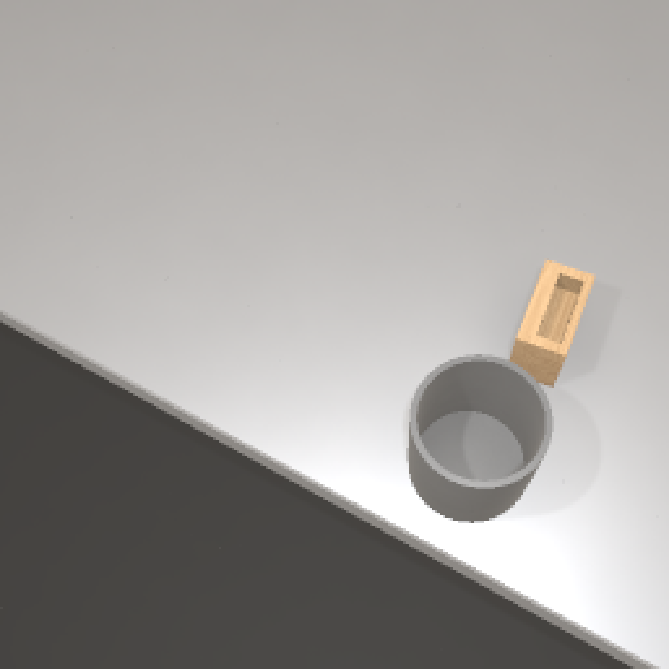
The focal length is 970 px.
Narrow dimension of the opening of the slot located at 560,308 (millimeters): 18 mm
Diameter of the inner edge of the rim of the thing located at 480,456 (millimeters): 79 mm
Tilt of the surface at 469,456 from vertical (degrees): 90 degrees
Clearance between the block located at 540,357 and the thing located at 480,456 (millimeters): 33 mm
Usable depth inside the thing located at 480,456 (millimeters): 85 mm
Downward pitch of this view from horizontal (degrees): 64 degrees
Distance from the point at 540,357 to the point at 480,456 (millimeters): 80 mm
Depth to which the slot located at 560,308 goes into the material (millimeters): 19 mm
